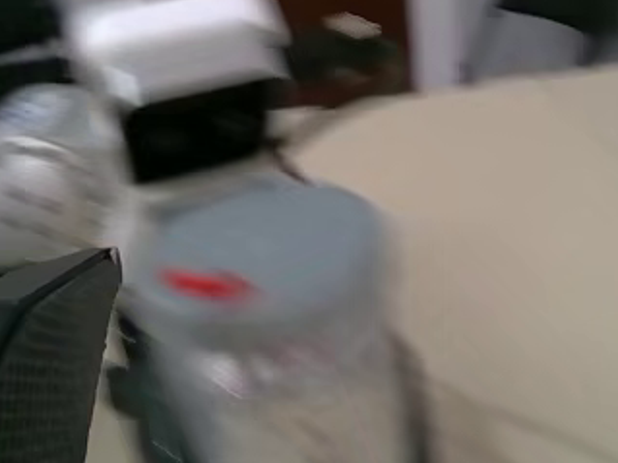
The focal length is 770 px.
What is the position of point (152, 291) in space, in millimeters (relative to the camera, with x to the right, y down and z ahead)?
(-28, 11, 137)

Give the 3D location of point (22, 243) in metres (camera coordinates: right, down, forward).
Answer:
(-0.101, 0.004, 0.270)

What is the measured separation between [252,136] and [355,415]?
8.4 centimetres

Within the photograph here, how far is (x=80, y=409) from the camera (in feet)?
0.291

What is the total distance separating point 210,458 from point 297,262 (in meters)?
0.039

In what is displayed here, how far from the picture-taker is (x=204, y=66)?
0.171 meters

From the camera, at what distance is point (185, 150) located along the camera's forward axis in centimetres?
19.1

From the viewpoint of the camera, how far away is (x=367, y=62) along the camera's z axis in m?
0.208

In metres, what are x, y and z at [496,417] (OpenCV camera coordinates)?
(0.082, 0.081, 0.334)

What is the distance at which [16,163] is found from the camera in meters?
0.260

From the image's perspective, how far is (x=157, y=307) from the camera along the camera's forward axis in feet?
0.440

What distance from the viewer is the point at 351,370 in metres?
0.134

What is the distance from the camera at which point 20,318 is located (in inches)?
2.90

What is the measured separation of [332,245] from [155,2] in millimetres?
74

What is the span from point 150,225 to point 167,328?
0.073 meters

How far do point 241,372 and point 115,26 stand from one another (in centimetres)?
8.5

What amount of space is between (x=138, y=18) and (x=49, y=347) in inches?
4.24

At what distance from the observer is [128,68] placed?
165mm
